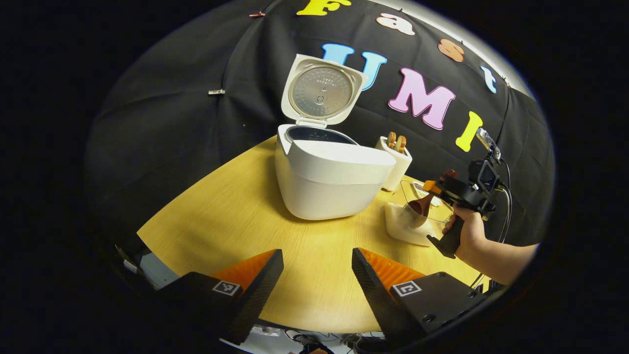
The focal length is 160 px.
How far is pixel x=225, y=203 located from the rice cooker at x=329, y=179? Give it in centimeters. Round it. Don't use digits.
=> twenty-five centimetres
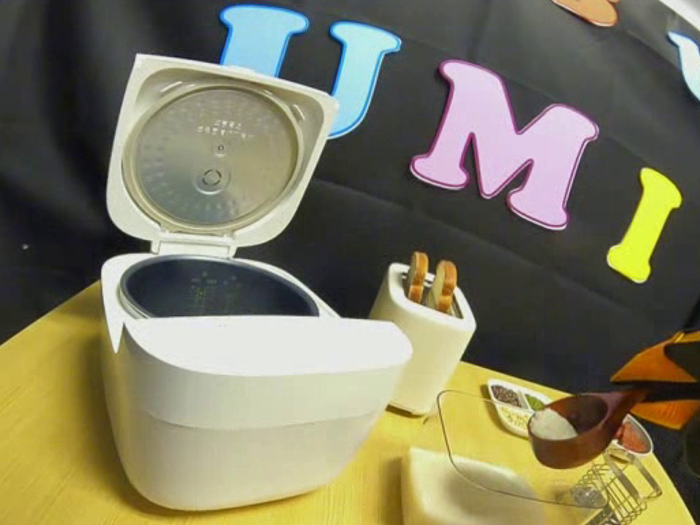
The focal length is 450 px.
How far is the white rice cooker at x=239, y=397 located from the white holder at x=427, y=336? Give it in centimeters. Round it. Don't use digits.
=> thirty-three centimetres
